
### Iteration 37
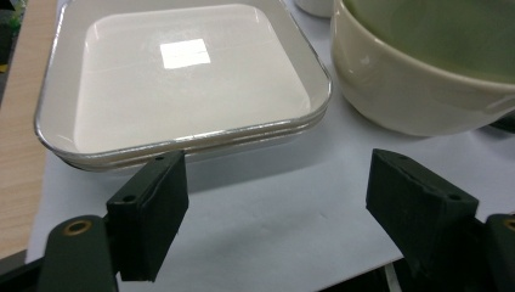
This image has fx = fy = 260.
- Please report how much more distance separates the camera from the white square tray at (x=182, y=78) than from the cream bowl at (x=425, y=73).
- 7.3 cm

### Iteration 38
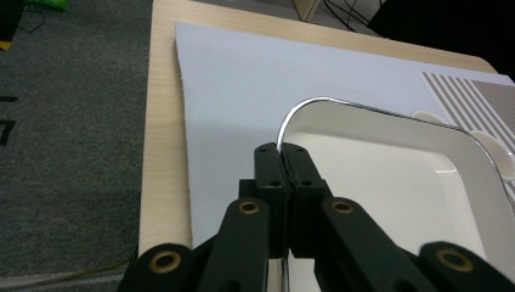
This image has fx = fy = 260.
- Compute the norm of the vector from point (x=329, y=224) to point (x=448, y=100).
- 52.1 cm
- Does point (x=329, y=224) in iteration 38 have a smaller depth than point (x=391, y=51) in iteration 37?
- Yes
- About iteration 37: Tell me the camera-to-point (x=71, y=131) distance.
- 14.4 cm

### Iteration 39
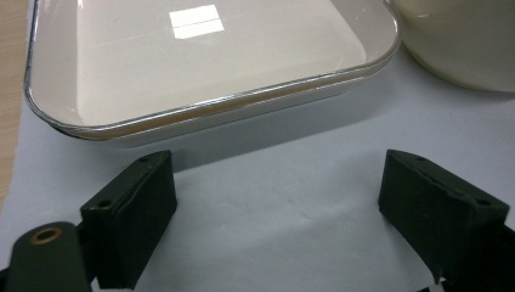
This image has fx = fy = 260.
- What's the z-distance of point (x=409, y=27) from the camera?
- 11.7 cm
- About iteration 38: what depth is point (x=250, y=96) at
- 32.1 cm

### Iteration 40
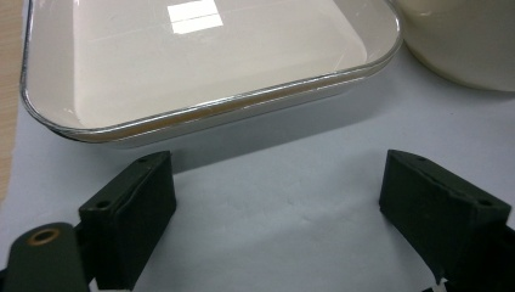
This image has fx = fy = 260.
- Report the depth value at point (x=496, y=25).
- 11.1 cm
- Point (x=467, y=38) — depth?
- 12.3 cm
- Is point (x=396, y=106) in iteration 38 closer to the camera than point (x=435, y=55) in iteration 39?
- No
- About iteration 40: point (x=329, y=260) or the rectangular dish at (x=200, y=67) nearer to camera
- Point (x=329, y=260)

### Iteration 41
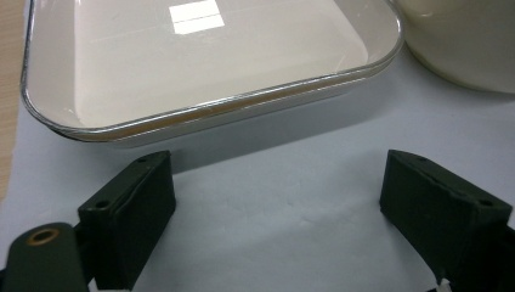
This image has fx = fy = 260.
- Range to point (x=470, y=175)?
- 12.3 cm

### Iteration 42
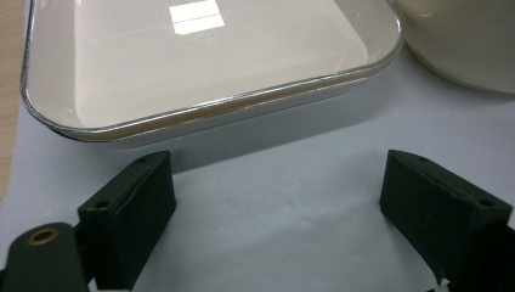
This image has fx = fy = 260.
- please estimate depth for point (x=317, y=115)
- 13.5 cm
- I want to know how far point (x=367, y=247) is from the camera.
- 10.7 cm
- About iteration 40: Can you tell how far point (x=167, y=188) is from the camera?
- 8.9 cm
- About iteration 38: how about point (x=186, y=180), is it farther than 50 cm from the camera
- No
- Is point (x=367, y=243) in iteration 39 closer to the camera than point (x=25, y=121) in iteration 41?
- Yes
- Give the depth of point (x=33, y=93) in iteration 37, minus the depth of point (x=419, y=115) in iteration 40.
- 6.1 cm
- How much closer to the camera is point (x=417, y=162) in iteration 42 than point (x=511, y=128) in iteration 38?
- 39.2 cm
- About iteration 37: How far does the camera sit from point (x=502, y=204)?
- 15.0 cm
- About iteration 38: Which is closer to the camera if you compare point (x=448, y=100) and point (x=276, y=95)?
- Point (x=276, y=95)
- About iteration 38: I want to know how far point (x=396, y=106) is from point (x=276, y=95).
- 20.2 cm
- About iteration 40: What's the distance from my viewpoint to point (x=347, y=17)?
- 16.2 cm
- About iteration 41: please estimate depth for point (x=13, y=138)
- 12.7 cm
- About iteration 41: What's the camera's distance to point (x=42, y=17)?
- 13.0 cm
